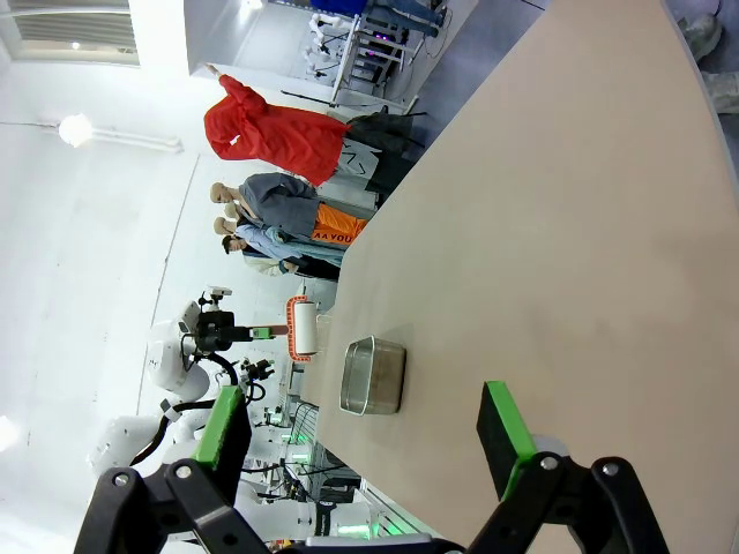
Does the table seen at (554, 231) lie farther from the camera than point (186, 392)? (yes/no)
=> no
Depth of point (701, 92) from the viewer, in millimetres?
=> 193 mm
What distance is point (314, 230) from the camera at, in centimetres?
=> 363.7 cm
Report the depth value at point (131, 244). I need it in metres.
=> 4.149 m
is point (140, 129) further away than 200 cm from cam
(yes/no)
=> yes
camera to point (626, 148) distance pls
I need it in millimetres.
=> 268 mm
